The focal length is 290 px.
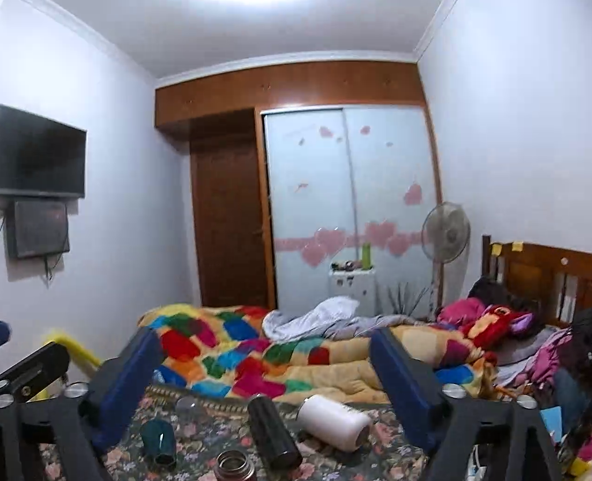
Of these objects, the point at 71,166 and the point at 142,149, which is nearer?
the point at 71,166

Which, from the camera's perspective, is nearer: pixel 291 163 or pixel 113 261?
pixel 113 261

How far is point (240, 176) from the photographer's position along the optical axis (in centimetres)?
299.0

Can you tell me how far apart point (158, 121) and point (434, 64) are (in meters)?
2.54

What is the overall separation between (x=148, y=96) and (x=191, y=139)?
781 mm

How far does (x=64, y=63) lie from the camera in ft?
3.55

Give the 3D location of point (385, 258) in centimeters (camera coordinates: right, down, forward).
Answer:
(75.5, 14.1, 233.4)

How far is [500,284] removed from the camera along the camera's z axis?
1217 mm

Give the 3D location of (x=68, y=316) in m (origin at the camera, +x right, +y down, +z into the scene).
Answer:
(-1.271, 0.420, 1.213)

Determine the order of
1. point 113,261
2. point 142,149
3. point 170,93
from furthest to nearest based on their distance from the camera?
point 170,93, point 142,149, point 113,261

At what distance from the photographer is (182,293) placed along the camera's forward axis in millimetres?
2821

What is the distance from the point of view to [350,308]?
1305 mm

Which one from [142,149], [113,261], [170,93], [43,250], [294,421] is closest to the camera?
[294,421]

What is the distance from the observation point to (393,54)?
85.80 inches

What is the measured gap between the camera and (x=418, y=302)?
2.18m

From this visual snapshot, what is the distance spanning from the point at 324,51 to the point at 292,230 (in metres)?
1.67

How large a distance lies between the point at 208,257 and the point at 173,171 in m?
1.02

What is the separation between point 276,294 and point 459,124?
6.637 ft

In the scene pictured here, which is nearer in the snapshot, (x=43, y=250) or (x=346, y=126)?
(x=43, y=250)

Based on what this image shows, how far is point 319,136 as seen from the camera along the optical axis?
2.34 m

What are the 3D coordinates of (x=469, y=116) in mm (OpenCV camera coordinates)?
(1200, -843, 1574)

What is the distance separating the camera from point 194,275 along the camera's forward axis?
10.085 ft

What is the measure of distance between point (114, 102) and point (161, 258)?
146.3cm
